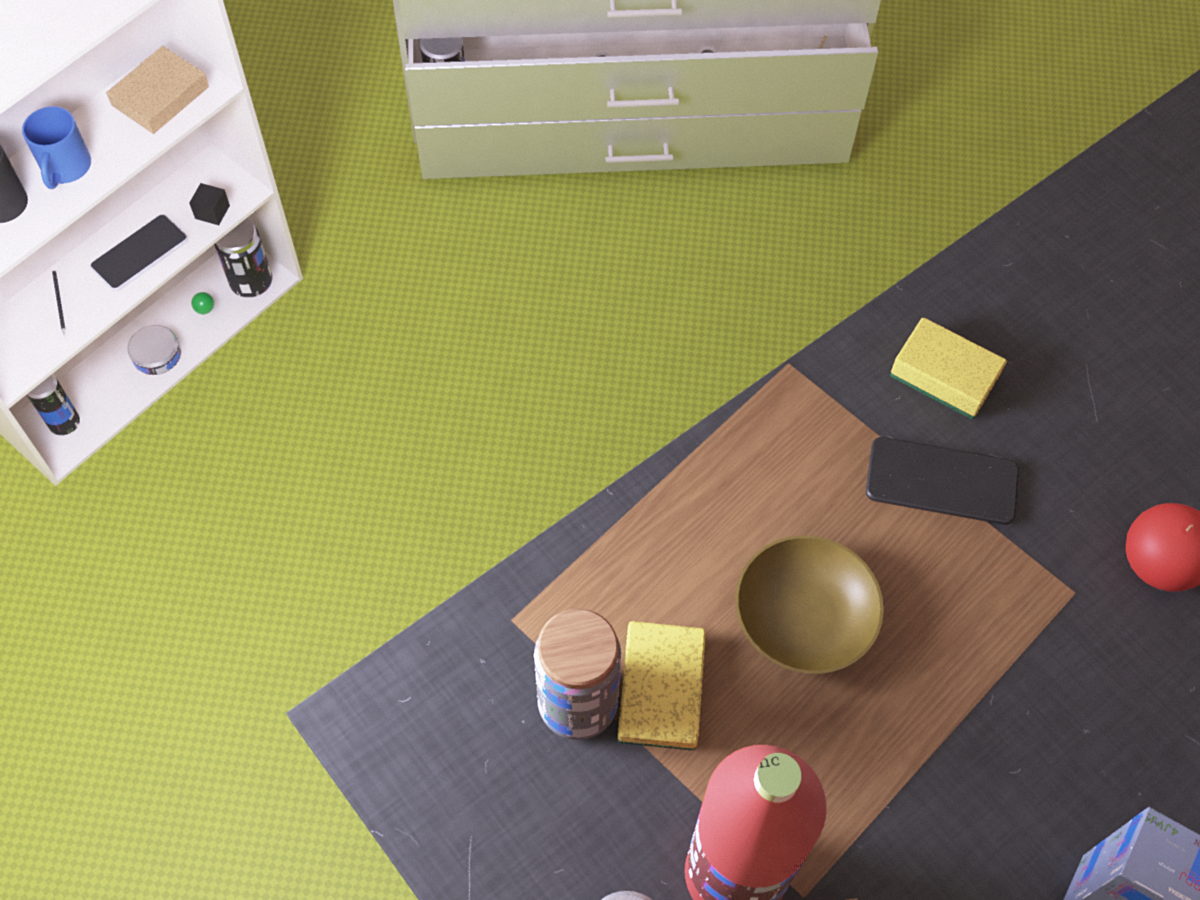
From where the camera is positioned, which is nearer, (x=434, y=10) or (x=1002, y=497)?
(x=1002, y=497)

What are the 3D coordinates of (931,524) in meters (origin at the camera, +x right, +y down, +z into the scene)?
(0.322, 0.072, 1.438)

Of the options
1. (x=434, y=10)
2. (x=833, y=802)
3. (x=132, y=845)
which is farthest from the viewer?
(x=434, y=10)

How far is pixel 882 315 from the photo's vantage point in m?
1.552

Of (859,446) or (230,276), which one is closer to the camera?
(859,446)

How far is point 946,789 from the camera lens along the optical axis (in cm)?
131.8

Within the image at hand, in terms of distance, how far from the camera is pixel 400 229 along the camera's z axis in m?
2.696

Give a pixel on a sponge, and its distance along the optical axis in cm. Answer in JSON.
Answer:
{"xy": [947, 368], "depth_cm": 148.3}

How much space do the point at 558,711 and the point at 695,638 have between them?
6.27 inches

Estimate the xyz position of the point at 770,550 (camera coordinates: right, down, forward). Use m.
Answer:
(0.161, 0.095, 1.393)

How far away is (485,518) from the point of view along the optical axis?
2.427 metres

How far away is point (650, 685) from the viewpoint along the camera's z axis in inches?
52.48

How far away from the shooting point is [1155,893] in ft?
3.647

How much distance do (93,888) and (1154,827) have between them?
1.575 m

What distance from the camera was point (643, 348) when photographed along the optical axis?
2.584 meters

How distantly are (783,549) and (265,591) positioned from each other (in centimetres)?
120.3

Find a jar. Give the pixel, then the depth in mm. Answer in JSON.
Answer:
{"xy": [577, 673], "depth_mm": 1205}

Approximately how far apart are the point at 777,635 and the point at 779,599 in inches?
1.43

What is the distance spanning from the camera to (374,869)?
216.1 centimetres
